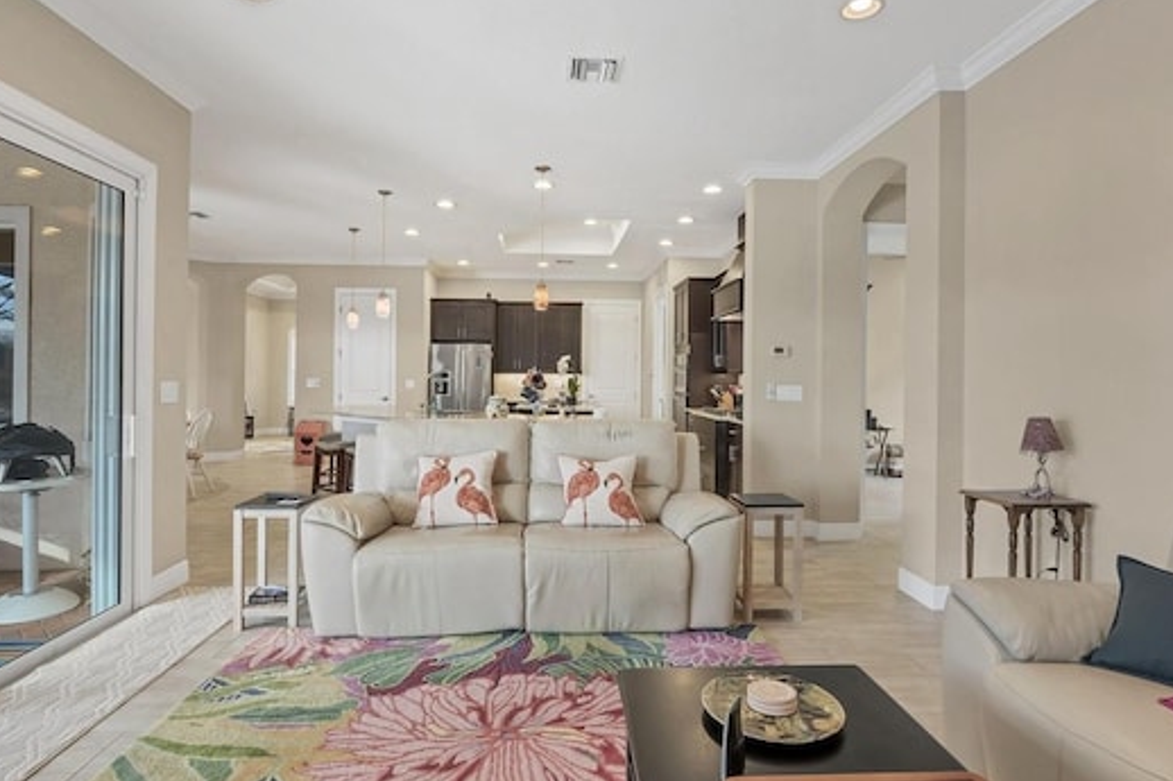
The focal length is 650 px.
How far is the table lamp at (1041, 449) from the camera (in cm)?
276.8
